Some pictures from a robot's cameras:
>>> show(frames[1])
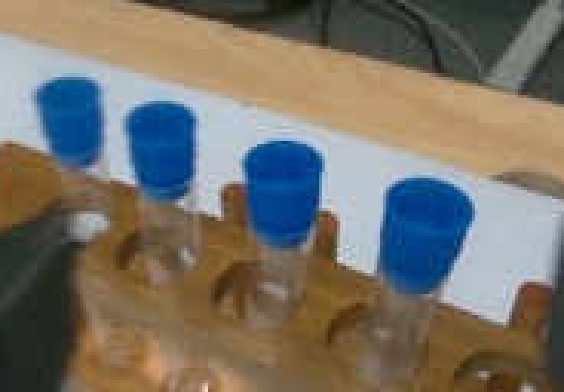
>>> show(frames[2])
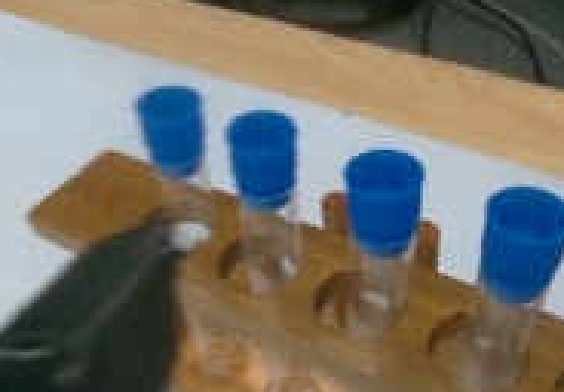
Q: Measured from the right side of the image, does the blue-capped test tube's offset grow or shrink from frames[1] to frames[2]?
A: Shrink.
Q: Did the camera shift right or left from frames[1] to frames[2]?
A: Left.
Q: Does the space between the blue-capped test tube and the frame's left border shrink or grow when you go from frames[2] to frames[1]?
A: Shrink.
